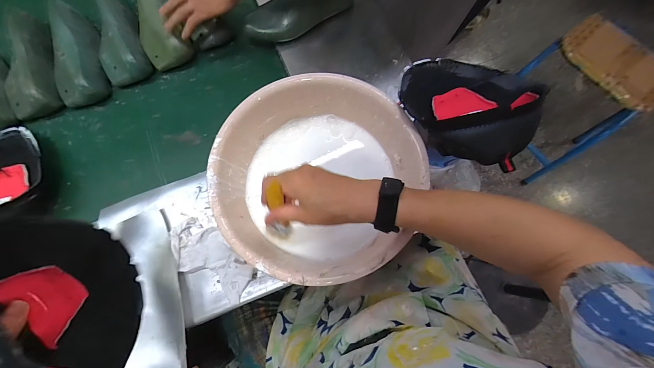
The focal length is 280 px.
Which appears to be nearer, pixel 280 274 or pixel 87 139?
pixel 280 274

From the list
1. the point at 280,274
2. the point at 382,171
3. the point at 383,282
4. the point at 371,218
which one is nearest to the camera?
the point at 371,218

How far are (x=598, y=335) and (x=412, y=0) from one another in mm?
651

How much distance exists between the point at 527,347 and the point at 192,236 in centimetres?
135.1

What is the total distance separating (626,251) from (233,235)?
16.17 inches

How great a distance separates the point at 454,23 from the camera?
619mm

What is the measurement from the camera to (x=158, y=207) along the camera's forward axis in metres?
0.516

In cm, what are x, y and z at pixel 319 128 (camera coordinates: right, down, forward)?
(-1.3, -10.0, 51.2)

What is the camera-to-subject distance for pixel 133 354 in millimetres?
436

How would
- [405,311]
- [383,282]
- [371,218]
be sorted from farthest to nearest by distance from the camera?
[383,282]
[405,311]
[371,218]

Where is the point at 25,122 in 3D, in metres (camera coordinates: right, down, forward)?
(-0.652, -0.133, 0.610)

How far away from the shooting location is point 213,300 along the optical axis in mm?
471

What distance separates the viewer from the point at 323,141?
1.674 ft

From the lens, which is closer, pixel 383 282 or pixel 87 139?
pixel 383 282

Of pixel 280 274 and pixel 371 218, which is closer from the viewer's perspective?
pixel 371 218

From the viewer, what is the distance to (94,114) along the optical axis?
0.618 m

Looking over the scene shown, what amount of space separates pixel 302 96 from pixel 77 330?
41.2 cm

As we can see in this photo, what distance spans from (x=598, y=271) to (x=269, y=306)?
1.656 feet

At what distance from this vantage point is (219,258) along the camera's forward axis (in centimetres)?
47.8

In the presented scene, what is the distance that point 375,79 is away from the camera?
1.916 ft

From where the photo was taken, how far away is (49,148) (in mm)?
597

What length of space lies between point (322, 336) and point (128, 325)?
0.877 feet

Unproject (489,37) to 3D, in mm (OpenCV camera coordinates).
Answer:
(816, -735, 1416)
